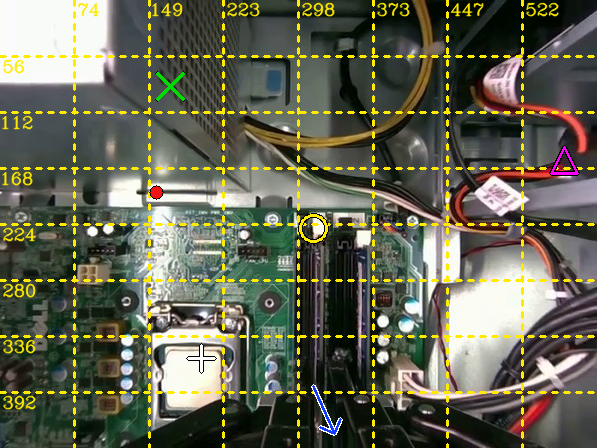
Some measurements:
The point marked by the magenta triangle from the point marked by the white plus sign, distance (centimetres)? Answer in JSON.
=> {"estimate_cm": 17.6}
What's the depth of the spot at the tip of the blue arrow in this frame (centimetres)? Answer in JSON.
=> {"estimate_cm": 10.5}
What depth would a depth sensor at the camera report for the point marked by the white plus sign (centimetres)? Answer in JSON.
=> {"estimate_cm": 18.7}
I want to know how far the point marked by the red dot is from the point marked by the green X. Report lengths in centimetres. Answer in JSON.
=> {"estimate_cm": 13.0}
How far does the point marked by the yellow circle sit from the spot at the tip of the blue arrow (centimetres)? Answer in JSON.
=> {"estimate_cm": 9.1}
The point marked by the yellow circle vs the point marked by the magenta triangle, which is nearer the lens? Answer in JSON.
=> {"estimate": "point marked by the magenta triangle"}
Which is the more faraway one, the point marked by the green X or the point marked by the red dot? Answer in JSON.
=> {"estimate": "point marked by the red dot"}
